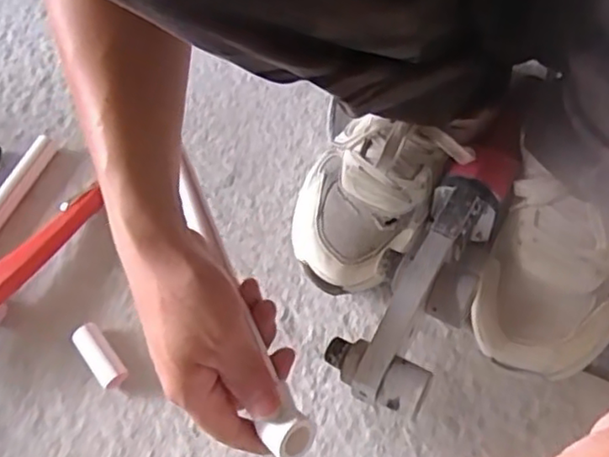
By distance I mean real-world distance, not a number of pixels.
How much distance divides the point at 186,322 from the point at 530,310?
25.4cm

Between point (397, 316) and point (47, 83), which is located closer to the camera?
point (397, 316)

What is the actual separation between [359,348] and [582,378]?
0.194 meters

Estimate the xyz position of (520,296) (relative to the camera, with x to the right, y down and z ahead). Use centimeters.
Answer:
(16.3, 5.0, 47.8)

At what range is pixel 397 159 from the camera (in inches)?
20.14

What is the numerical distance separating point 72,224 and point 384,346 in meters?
0.309

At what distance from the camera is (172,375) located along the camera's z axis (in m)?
0.392

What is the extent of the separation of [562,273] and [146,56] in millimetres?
340

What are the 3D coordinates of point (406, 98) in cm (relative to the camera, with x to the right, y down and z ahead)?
(6.8, -8.6, 40.7)

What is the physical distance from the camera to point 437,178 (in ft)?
1.687

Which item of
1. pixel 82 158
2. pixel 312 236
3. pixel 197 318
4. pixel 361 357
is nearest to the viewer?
pixel 197 318

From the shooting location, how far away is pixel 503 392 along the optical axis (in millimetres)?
505

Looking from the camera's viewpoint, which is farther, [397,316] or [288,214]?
[288,214]

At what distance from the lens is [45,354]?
0.542 metres

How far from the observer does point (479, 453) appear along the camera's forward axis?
0.485m

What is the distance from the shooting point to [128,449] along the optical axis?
0.505m

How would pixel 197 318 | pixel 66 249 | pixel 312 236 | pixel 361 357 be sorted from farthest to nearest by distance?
pixel 66 249 → pixel 312 236 → pixel 361 357 → pixel 197 318

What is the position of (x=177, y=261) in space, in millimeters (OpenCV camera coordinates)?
(-74, 18, 387)

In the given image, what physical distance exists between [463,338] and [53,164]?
0.418 m

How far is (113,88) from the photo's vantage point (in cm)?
39.8

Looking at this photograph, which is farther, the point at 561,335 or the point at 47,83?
the point at 47,83

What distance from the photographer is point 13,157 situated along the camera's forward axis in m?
0.639
